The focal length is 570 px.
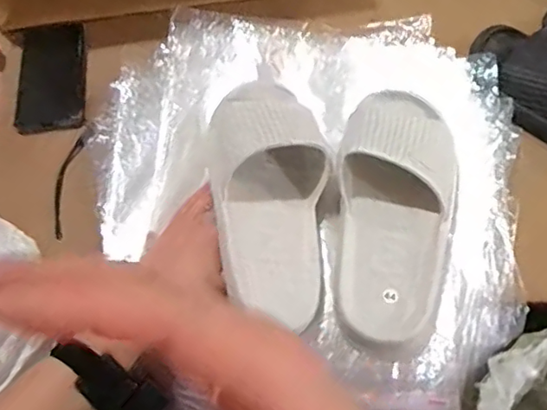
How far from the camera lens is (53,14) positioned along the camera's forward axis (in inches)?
30.45

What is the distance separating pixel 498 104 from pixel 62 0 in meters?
0.580

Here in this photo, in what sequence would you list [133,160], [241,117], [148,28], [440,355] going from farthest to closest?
1. [148,28]
2. [133,160]
3. [241,117]
4. [440,355]

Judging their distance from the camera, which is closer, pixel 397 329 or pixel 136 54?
pixel 397 329

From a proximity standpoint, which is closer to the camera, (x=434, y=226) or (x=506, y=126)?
(x=434, y=226)

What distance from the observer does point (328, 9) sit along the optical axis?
0.785 metres

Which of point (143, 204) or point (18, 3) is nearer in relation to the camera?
point (143, 204)

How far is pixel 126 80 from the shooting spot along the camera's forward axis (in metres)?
0.644

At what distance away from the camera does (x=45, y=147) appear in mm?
648

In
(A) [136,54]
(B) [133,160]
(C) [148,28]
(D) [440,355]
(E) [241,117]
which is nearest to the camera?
(D) [440,355]

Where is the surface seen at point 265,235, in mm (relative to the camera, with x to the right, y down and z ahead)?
(-8, 28, 527)

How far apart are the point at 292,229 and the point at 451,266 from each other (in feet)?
0.494

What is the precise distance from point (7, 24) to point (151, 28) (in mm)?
184

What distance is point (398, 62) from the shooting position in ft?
2.114

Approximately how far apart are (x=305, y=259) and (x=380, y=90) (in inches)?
8.78

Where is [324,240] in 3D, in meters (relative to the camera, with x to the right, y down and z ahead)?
(0.049, 0.034, 0.555)

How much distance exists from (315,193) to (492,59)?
0.272m

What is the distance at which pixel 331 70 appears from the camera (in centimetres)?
64.9

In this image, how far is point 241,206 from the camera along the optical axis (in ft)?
1.730

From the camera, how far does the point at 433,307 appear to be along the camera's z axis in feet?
1.665

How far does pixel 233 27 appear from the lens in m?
0.654

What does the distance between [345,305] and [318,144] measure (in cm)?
14.8

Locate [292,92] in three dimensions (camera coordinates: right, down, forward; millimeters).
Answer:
(21, -125, 636)
